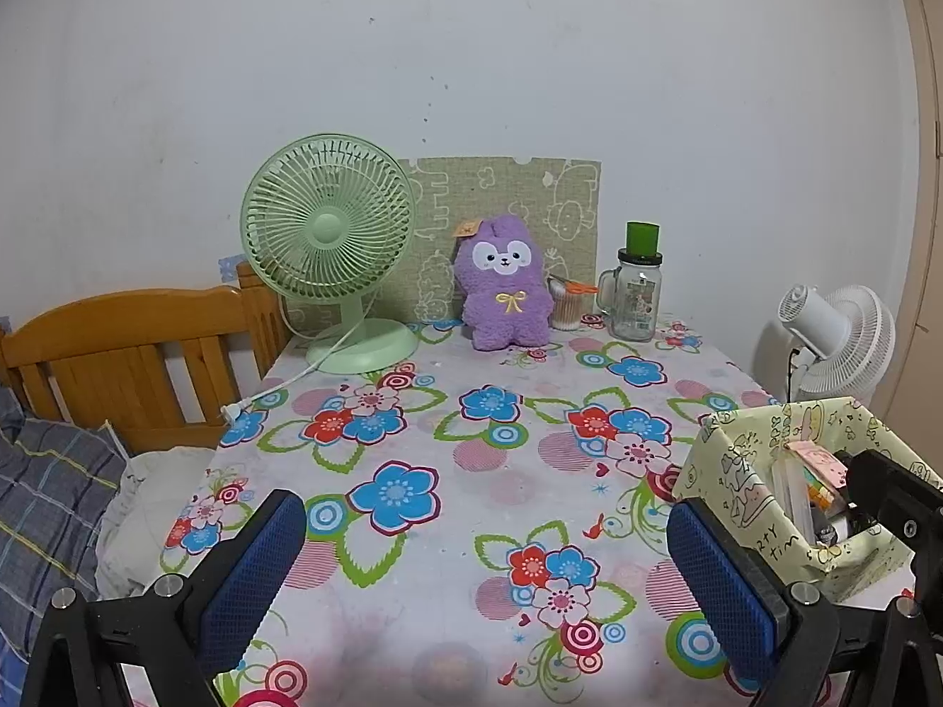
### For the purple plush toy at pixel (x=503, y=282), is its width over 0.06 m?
yes

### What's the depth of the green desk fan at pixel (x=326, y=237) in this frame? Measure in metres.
0.464 m or so.

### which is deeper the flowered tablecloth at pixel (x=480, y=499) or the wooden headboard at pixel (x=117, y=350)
The wooden headboard, it's more distant.

